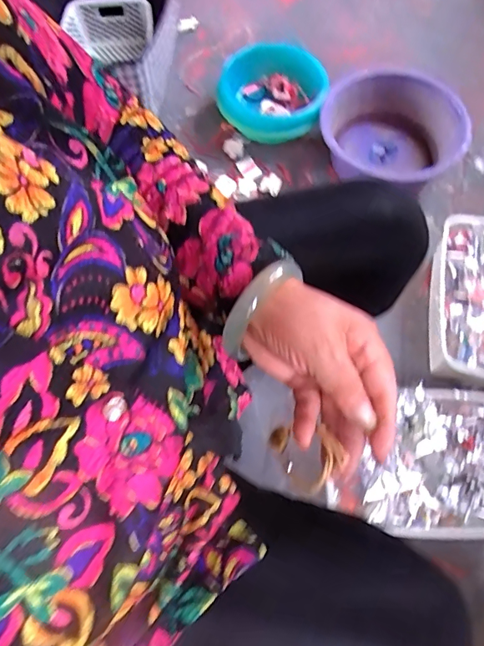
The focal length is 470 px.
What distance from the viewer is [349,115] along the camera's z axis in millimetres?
1151

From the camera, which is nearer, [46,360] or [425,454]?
[46,360]

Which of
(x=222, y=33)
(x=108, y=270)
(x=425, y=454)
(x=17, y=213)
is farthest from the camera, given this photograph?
(x=222, y=33)

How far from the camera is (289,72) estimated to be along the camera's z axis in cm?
105.1

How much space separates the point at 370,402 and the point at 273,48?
1.02m

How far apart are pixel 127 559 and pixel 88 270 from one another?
147mm

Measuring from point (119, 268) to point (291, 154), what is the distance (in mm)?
853

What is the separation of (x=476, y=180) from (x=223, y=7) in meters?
0.92

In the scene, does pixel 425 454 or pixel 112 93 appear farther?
pixel 425 454

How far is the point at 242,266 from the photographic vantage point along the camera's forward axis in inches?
11.82

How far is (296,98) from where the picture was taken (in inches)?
41.72

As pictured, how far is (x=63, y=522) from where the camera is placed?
0.21 metres

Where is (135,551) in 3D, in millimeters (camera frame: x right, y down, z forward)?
(-55, 118, 242)

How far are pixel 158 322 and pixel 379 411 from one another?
14.4cm

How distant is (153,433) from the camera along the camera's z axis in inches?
9.48

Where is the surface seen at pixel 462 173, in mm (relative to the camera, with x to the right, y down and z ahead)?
(475, -323, 1007)

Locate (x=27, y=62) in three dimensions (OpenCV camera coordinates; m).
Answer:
(-0.101, -0.123, 0.221)

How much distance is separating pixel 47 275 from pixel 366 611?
35.0 cm

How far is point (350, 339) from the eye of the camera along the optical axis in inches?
11.18

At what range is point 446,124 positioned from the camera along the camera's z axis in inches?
39.47

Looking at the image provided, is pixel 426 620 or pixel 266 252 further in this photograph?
pixel 426 620

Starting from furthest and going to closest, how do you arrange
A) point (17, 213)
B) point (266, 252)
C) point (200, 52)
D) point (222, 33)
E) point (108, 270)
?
1. point (222, 33)
2. point (200, 52)
3. point (266, 252)
4. point (108, 270)
5. point (17, 213)

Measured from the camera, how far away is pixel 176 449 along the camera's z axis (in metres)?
0.25
